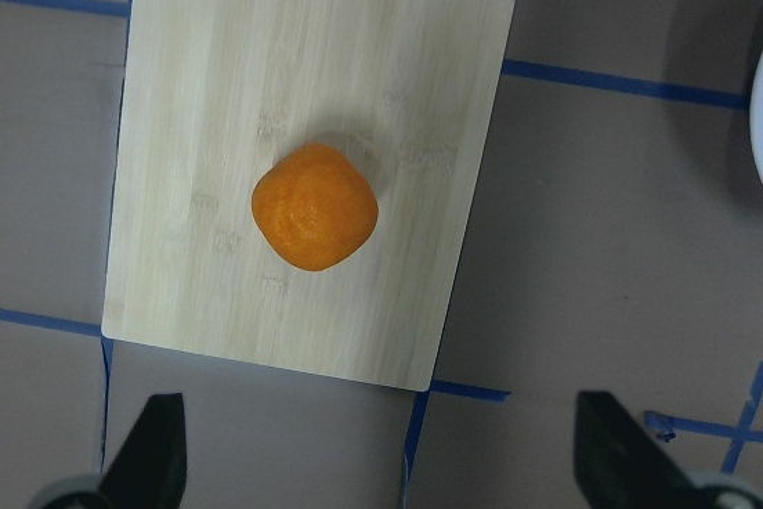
The orange: left or right of the hand? Answer in JSON.
Answer: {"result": "left"}
How much reach is still needed along the approach axis to get level with the orange (inches)? Roughly is fine. Answer in JSON.
Answer: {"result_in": 8}
Going by the picture from the wrist, should the gripper shift up or shift down to point at the orange? Answer in JSON.
Answer: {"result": "up"}
